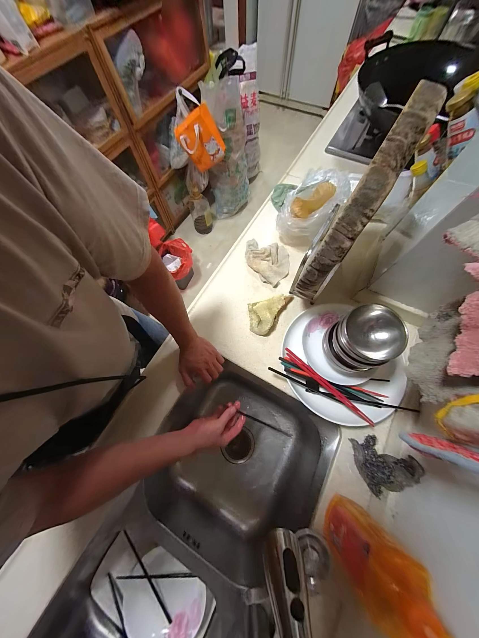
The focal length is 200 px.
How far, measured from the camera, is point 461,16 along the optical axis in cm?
93.0

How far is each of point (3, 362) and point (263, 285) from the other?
0.558 metres

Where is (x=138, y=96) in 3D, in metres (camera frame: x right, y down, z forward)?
(-0.566, -1.249, 1.131)

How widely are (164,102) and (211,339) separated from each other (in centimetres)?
156.3

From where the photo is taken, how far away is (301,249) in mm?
681

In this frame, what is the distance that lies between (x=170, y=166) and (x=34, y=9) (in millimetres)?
736

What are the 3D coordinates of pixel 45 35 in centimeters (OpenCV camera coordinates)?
(-75.1, -110.2, 78.3)

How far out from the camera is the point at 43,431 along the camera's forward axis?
241mm

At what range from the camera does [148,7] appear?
0.895 meters

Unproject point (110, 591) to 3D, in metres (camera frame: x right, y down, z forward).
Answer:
(-0.317, 0.667, 0.494)

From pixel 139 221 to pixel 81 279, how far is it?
0.131 meters

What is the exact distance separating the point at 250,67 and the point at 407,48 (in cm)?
117.7

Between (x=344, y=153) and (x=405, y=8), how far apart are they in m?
1.691

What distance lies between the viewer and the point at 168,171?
1.457 meters

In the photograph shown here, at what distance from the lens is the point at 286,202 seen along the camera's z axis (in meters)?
0.629

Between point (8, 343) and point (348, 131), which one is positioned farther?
point (348, 131)

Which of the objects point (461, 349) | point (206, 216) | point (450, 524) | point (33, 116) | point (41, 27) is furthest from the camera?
point (206, 216)

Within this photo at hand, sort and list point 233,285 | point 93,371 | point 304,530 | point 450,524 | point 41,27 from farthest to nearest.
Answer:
point 41,27
point 233,285
point 304,530
point 450,524
point 93,371

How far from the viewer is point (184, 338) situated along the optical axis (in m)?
0.505

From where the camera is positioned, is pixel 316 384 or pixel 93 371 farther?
pixel 316 384

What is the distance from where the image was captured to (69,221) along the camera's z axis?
190 millimetres

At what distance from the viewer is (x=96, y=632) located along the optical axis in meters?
0.492

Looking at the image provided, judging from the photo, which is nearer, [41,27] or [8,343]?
[8,343]
